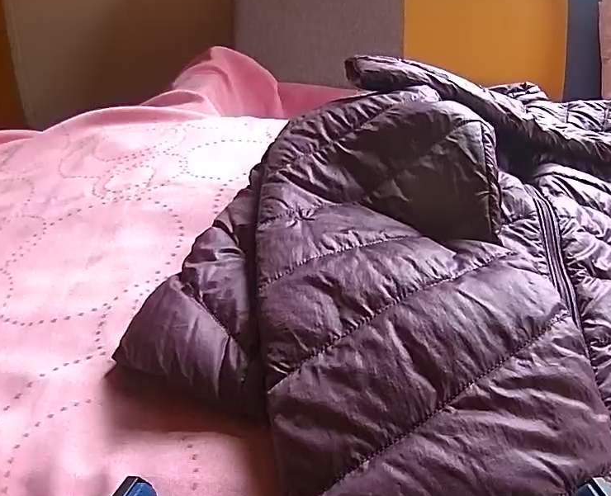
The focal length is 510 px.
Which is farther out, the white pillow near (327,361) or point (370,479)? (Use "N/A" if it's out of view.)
N/A
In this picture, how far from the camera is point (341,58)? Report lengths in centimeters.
113.4 centimeters
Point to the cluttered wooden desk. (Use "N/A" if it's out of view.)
N/A
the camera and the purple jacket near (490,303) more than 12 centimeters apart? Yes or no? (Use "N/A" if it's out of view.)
yes
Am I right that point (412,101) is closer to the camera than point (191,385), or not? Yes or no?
no
